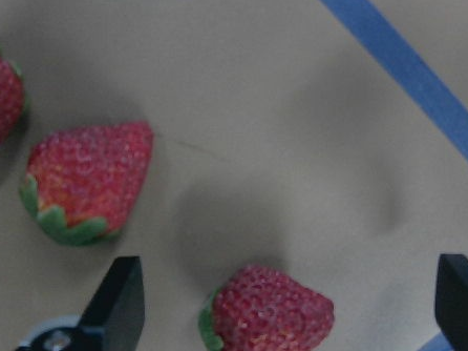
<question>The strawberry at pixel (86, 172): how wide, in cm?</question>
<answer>3.1</answer>
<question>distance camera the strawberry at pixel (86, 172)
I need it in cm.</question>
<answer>12.0</answer>
